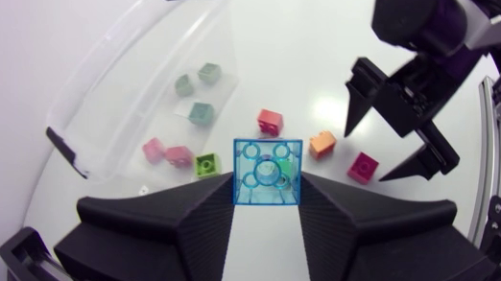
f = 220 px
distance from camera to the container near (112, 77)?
27.9cm
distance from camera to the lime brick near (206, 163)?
29.7cm
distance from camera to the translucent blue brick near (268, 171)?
9.9cm
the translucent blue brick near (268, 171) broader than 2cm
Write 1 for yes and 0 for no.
1
